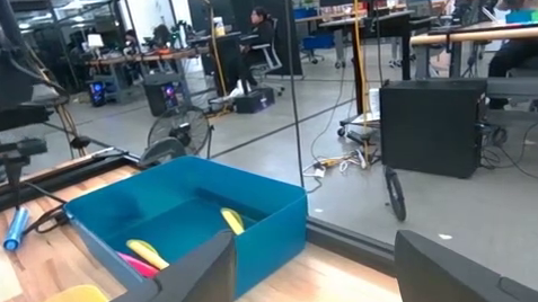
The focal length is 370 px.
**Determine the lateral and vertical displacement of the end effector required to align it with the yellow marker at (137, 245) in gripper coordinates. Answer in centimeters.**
Left by 18.3 centimeters, down by 16.3 centimeters

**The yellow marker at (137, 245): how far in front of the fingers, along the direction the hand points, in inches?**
About 11.1 inches

